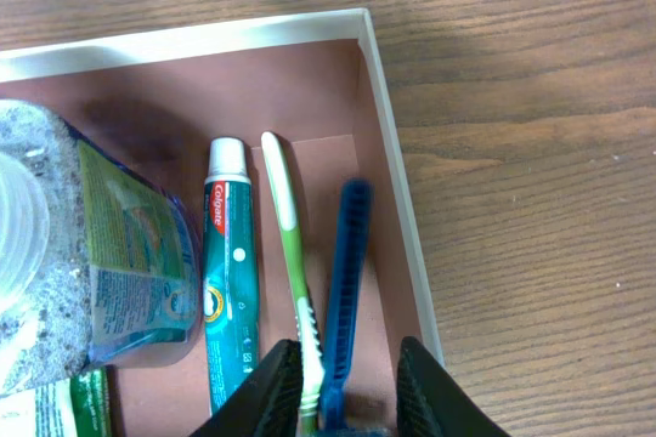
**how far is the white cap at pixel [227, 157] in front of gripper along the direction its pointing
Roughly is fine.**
About 11 centimeters.

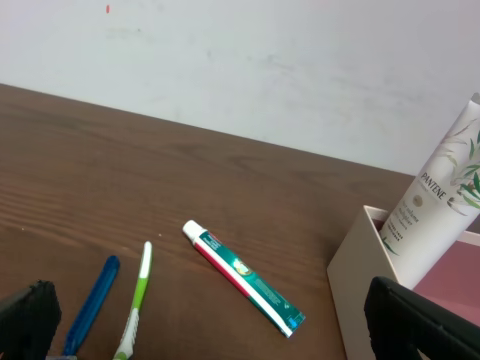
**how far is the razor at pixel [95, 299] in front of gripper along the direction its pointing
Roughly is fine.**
About 12 centimeters.

